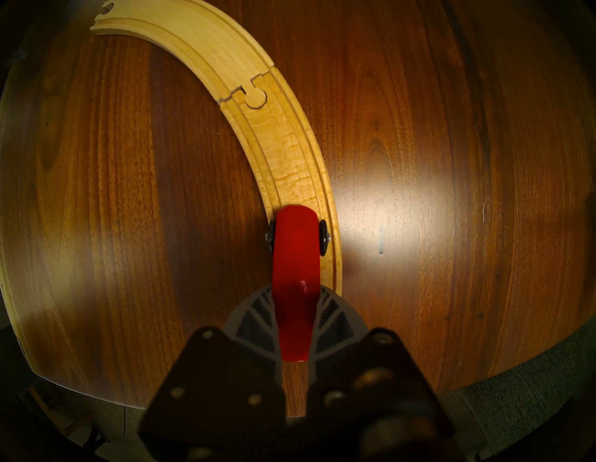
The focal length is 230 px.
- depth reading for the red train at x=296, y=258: 4 inches
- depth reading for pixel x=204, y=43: 5 inches
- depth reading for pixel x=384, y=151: 5 inches
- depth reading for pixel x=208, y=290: 6 inches
